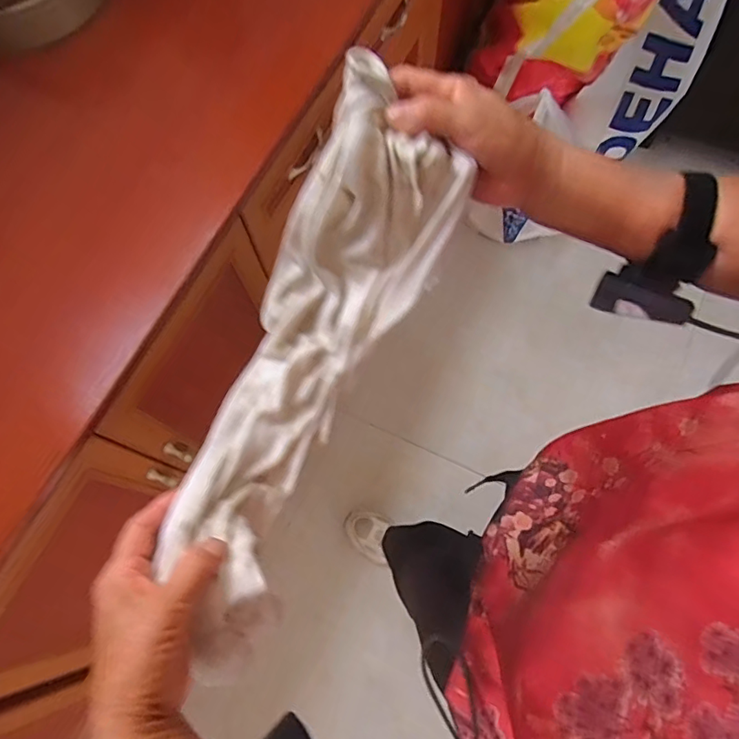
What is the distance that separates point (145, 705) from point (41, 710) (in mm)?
674

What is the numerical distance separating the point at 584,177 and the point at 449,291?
3.614 ft

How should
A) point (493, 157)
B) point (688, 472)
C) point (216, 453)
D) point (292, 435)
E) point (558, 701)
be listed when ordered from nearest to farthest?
point (558, 701), point (688, 472), point (493, 157), point (216, 453), point (292, 435)

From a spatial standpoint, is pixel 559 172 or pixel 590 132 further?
pixel 590 132

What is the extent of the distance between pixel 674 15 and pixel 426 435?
1.194m

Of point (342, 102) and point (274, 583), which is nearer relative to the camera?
point (342, 102)

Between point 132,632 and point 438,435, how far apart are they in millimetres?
1078

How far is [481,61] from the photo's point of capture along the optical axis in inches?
60.43

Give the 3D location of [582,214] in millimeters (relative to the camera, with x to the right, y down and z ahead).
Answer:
(151, -110, 366)

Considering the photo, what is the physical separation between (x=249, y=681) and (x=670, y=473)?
1.101 metres

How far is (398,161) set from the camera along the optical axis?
35.3 centimetres

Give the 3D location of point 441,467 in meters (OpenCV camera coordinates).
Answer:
(0.182, 0.248, 1.302)

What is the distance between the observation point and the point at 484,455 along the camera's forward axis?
131.6cm

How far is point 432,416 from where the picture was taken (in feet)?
4.401

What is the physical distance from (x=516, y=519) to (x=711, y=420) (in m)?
0.155

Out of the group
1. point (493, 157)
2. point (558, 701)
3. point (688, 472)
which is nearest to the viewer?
point (558, 701)

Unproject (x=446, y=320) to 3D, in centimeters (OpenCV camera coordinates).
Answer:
(21.8, -14.1, 146.6)

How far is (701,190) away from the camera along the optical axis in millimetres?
342

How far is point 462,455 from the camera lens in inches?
51.69

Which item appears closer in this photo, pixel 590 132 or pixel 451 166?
pixel 451 166

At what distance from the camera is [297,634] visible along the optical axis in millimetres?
1169

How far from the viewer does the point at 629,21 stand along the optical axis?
3.600 ft

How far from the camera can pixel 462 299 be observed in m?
1.450
